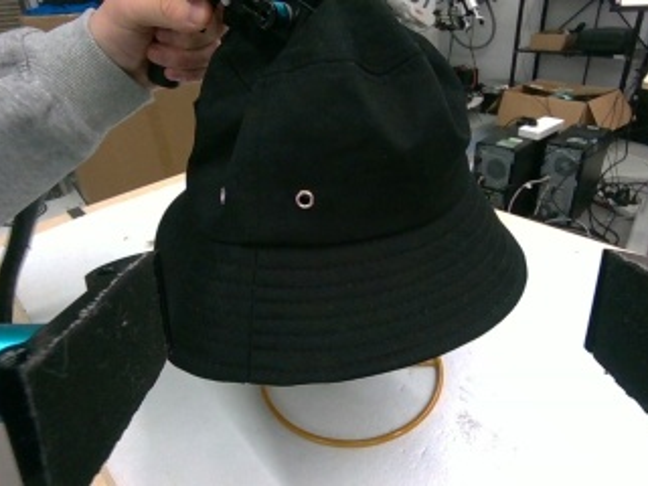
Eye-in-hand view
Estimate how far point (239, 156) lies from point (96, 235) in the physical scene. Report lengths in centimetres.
They're about 52 cm apart.
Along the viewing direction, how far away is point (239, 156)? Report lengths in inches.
I'd say 8 in.
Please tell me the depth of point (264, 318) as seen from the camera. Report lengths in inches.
It's 8 in away.
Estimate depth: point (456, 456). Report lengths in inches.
It's 12 in away.
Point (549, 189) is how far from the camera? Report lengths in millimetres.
Somewhere near 1781 mm.
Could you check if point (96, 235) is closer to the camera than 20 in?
nope
